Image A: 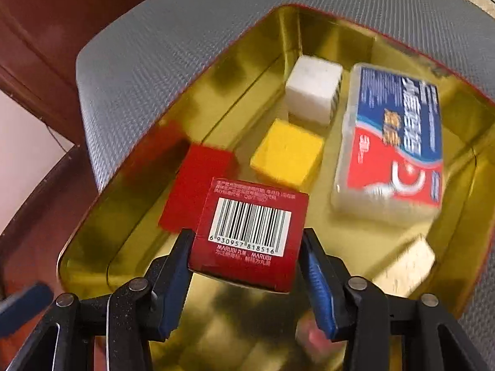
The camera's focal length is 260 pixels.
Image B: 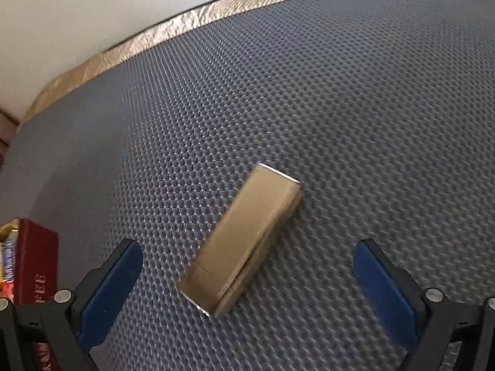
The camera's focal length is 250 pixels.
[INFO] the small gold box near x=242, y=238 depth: 5.5 inches
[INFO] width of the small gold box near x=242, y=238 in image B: 1.3 inches
